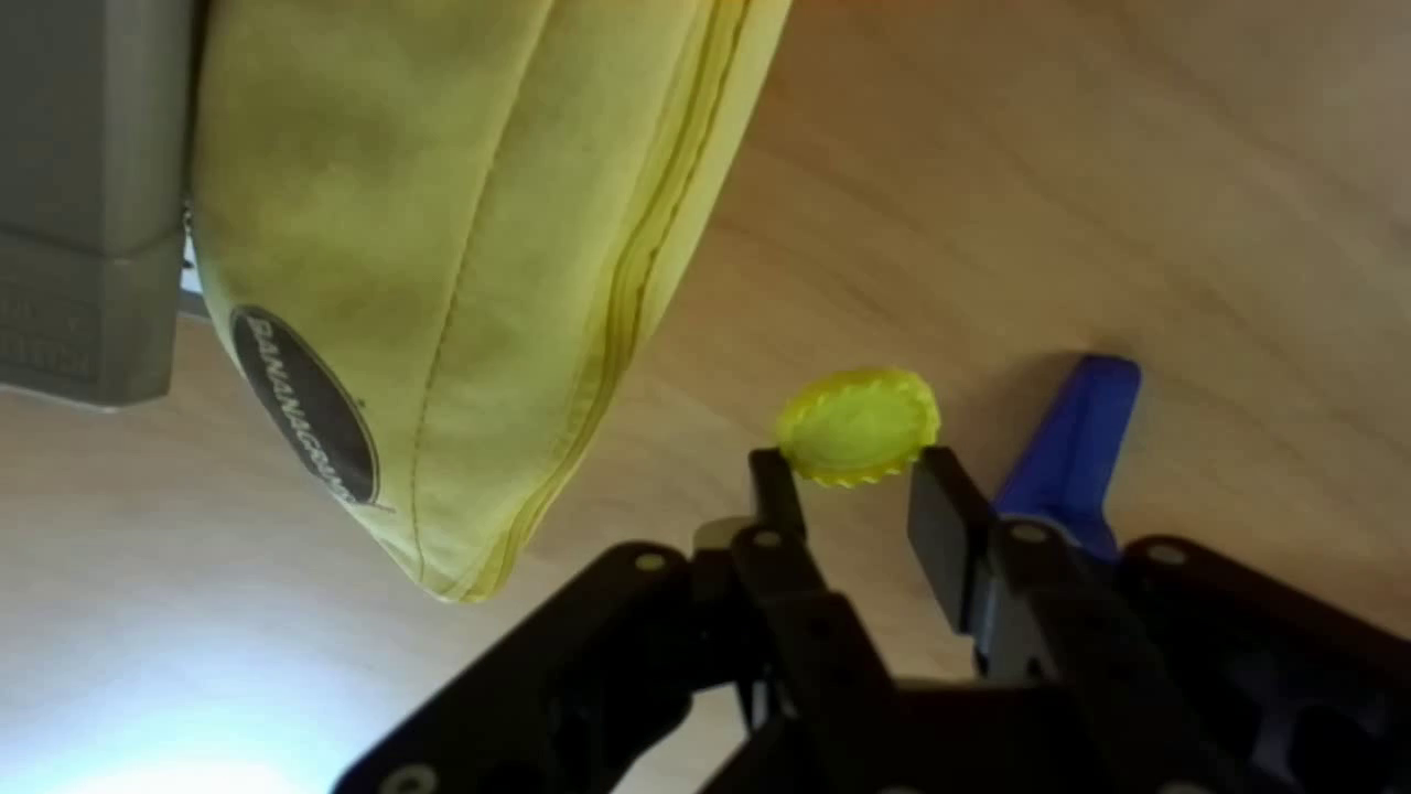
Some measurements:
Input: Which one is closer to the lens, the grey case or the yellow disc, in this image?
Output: grey case
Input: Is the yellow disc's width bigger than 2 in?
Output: No
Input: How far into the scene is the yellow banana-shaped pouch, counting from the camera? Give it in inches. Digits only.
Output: 5.5
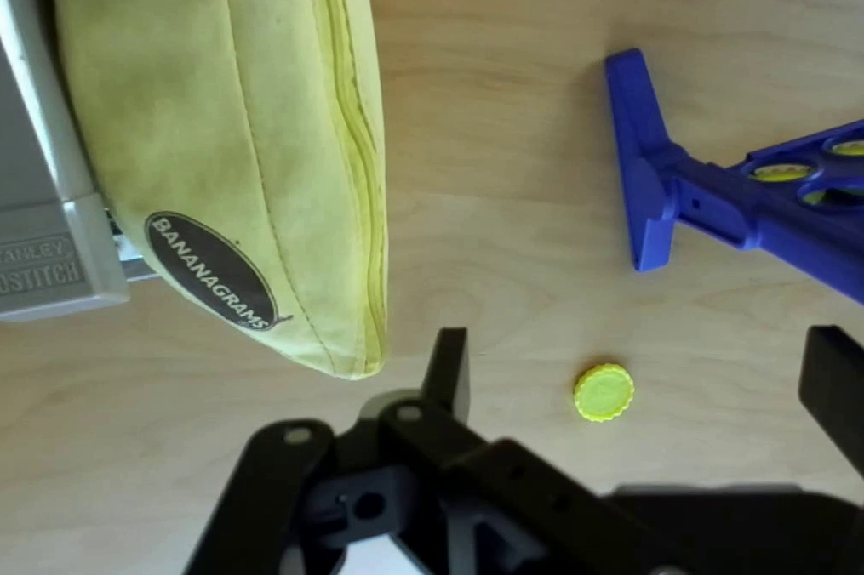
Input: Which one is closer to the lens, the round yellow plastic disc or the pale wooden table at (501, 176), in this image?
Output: pale wooden table
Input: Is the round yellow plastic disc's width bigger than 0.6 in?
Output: Yes
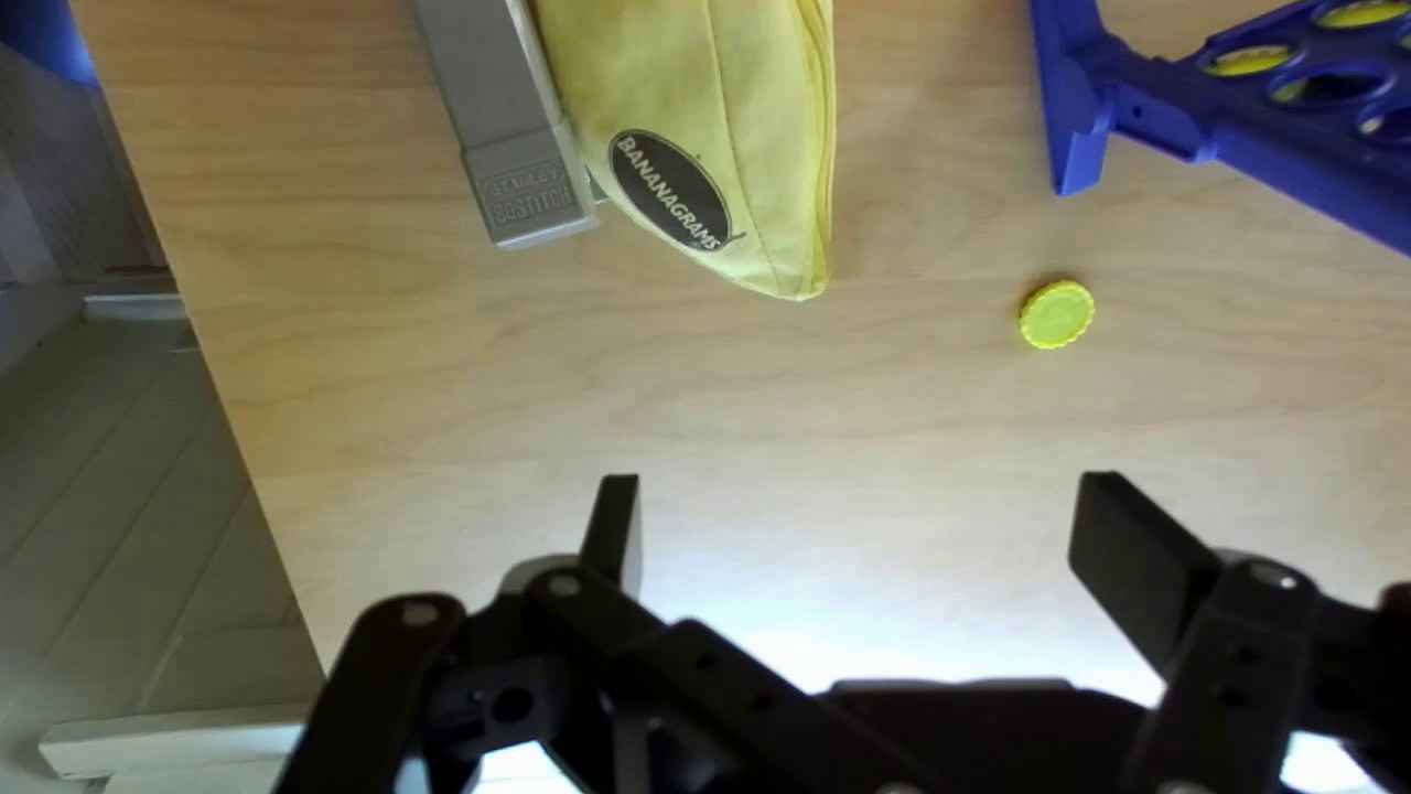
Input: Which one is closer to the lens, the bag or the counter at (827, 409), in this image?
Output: bag
